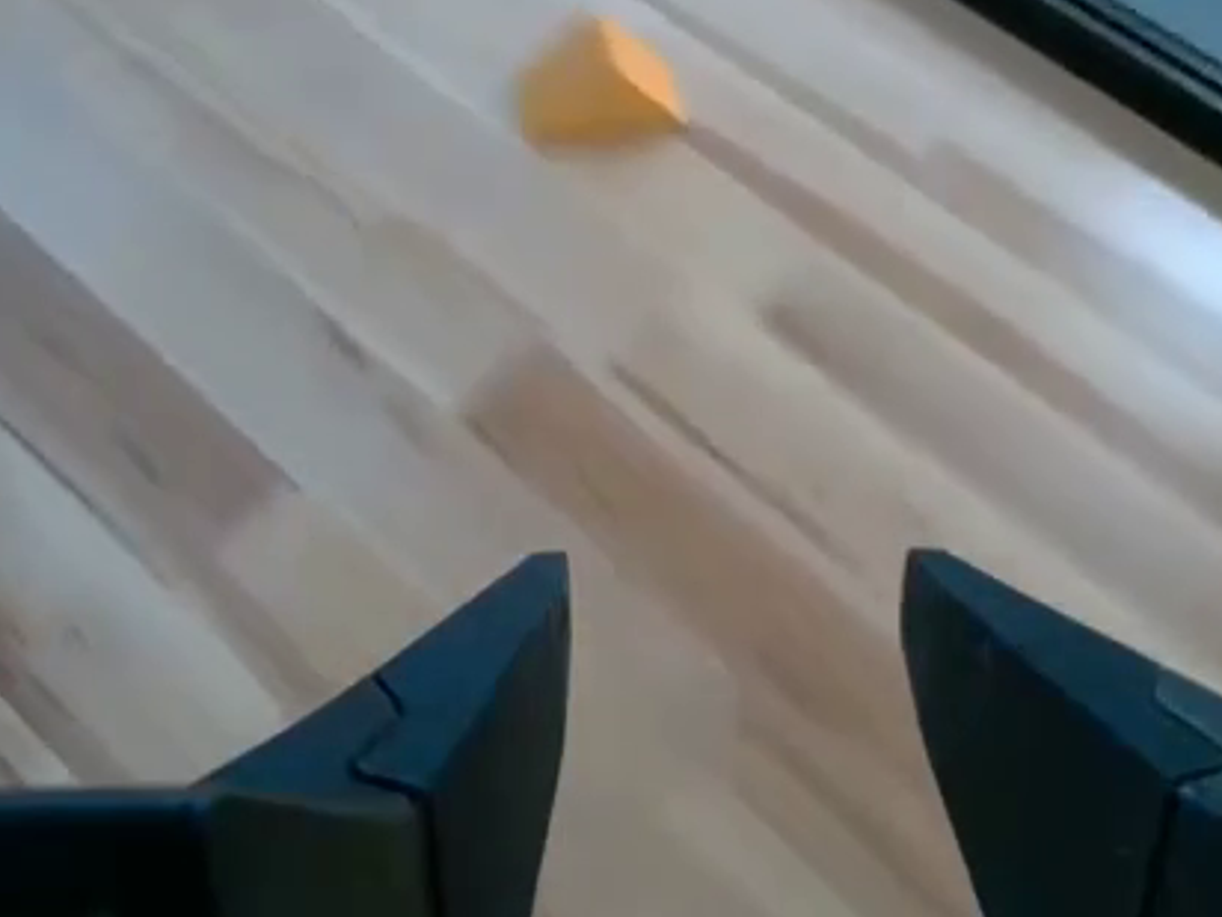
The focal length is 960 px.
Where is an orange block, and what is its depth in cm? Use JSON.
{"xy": [600, 99], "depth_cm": 33.0}
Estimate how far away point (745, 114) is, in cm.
35.8
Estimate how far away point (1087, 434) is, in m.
0.315
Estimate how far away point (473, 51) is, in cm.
35.6
